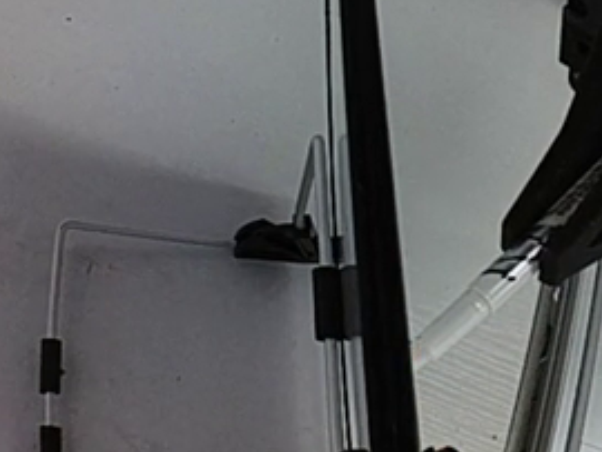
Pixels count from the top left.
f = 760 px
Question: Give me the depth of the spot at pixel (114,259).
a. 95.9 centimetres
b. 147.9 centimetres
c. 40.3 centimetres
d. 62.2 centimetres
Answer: c

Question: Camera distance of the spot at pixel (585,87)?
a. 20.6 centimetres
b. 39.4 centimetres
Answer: a

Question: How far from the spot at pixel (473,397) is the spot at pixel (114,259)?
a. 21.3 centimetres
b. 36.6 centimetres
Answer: a

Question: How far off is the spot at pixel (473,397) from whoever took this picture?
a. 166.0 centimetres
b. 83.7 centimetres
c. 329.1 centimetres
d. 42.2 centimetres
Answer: d

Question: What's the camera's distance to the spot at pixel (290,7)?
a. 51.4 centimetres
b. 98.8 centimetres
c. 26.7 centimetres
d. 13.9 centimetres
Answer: a

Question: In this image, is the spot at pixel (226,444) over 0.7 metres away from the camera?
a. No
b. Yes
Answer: a

